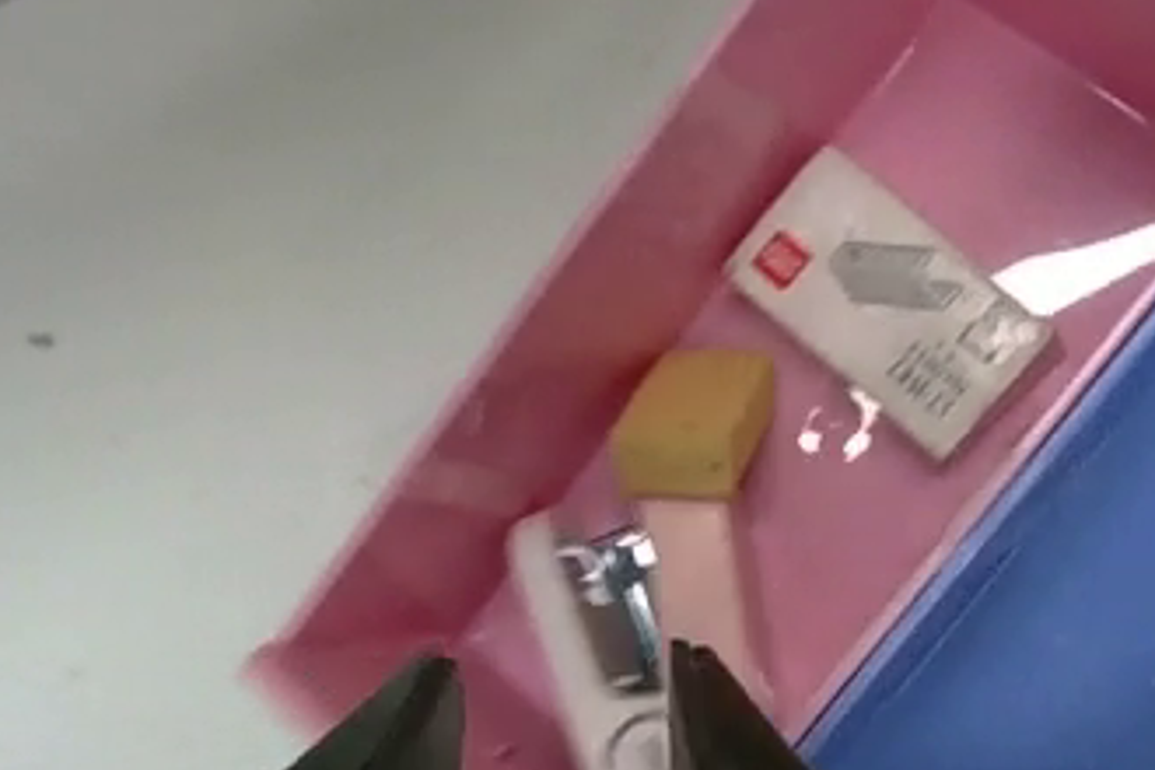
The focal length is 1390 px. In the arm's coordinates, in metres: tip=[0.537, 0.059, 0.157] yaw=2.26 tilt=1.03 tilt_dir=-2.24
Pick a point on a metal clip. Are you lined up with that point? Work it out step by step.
Metal clip: at (607, 666)
Going straight down, the gripper lands at: (793, 671)
Gap right in the picture ≈ -0.029 m
Gap up in the picture ≈ 0.002 m
Picture right, in the arm's axes = (cos(yaw), sin(yaw)) = (cos(2.26), sin(2.26)) = (-0.636, 0.772)
Picture up, in the arm's axes = (-sin(yaw), cos(yaw)) = (-0.772, -0.636)
Move = gap right × picture right + gap up × picture up = -0.029 × (-0.636, 0.772) + 0.002 × (-0.772, -0.636) = (0.017, -0.024) m
Target = tip + move = (0.537, 0.059) + (0.017, -0.024) = (0.554, 0.035) m
Length of the move = √(0.017² + (-0.024)²) = 0.029 m
Lined up (within 0.02 m)? 0.029 ≥ 0.02, so no
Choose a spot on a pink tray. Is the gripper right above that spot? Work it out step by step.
Pink tray: at (540, 400)
Going straight down, the gripper lands at: (793, 671)
Gap right in the picture ≈ -0.032 m
Gap up in the picture ≈ 0.046 m
Picture right, in the arm's axes = (cos(yaw), sin(yaw)) = (cos(2.26), sin(2.26)) = (-0.636, 0.772)
Picture up, in the arm's axes = (-sin(yaw), cos(yaw)) = (-0.772, -0.636)
Move = gap right × picture right + gap up × picture up = -0.032 × (-0.636, 0.772) + 0.046 × (-0.772, -0.636) = (-0.015, -0.054) m
Target = tip + move = (0.537, 0.059) + (-0.015, -0.054) = (0.522, 0.005) m
Length of the move = √((-0.015)² + (-0.054)²) = 0.056 m
Lined up (within 0.02 m)? 0.056 ≥ 0.02, so no
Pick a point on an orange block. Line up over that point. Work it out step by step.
Orange block: at (694, 425)
Going straight down, the gripper lands at: (793, 671)
Gap right in the picture ≈ -0.011 m
Gap up in the picture ≈ 0.043 m
Picture right, in the arm's axes = (cos(yaw), sin(yaw)) = (cos(2.26), sin(2.26)) = (-0.636, 0.772)
Picture up, in the arm's axes = (-sin(yaw), cos(yaw)) = (-0.772, -0.636)
Move = gap right × picture right + gap up × picture up = -0.011 × (-0.636, 0.772) + 0.043 × (-0.772, -0.636) = (-0.026, -0.036) m
Target = tip + move = (0.537, 0.059) + (-0.026, -0.036) = (0.511, 0.023) m
Length of the move = √((-0.026)² + (-0.036)²) = 0.044 m
Lined up already (within 0.02 m)? 0.044 ≥ 0.02, so no
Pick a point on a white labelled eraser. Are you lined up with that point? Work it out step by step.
White labelled eraser: at (894, 302)
Going straight down, the gripper lands at: (793, 671)
Gap right in the picture ≈ 0.024 m
Gap up in the picture ≈ 0.063 m
Picture right, in the arm's axes = (cos(yaw), sin(yaw)) = (cos(2.26), sin(2.26)) = (-0.636, 0.772)
Picture up, in the arm's axes = (-sin(yaw), cos(yaw)) = (-0.772, -0.636)
Move = gap right × picture right + gap up × picture up = 0.024 × (-0.636, 0.772) + 0.063 × (-0.772, -0.636) = (-0.064, -0.022) m
Target = tip + move = (0.537, 0.059) + (-0.064, -0.022) = (0.473, 0.037) m
Length of the move = √((-0.064)² + (-0.022)²) = 0.068 m
Lined up (within 0.02 m)? 0.068 ≥ 0.02, so no
